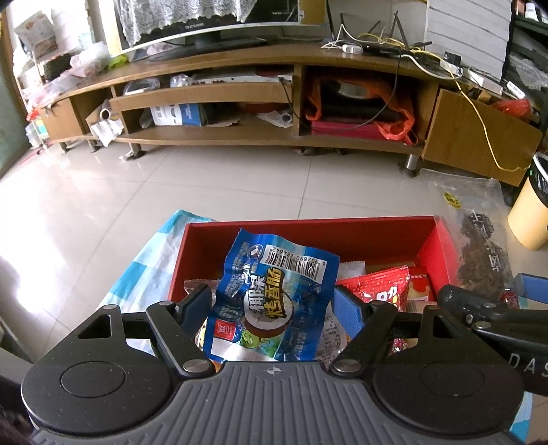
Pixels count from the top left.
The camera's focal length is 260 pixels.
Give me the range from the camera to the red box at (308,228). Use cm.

~25.2cm

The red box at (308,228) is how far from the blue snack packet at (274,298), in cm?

~12.5cm

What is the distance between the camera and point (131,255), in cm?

~64.9cm

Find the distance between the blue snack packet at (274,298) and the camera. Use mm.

~139mm

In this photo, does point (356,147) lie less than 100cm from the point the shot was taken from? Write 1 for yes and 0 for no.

1

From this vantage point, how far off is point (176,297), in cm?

~19.9cm

